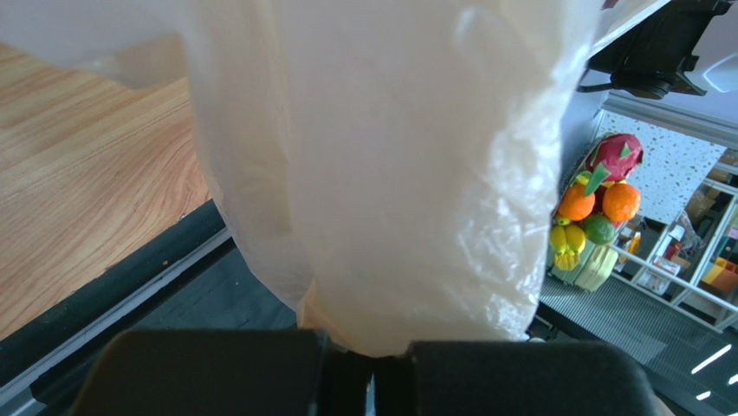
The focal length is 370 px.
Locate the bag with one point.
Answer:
(390, 174)

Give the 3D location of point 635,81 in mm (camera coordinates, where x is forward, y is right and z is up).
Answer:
(390, 274, 136)

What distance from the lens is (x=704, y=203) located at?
12.310 feet

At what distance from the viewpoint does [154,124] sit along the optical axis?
16.5 cm

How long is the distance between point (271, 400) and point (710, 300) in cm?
461.2

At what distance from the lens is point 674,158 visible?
6.624 ft

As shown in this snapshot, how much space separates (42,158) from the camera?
14.2 centimetres

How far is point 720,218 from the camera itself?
3.66 meters

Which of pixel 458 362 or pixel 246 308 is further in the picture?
pixel 246 308

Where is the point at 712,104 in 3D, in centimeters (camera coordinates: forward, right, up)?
(63.3, 57.7, 18.3)

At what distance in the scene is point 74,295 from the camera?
17.8 cm

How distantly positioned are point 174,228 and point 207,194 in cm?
2.5

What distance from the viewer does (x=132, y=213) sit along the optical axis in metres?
0.18

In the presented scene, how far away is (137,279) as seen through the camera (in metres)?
0.20

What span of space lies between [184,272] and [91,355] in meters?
0.06

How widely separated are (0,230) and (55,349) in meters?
0.08

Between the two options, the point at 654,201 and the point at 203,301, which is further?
the point at 654,201

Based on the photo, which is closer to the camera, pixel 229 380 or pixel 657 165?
pixel 229 380
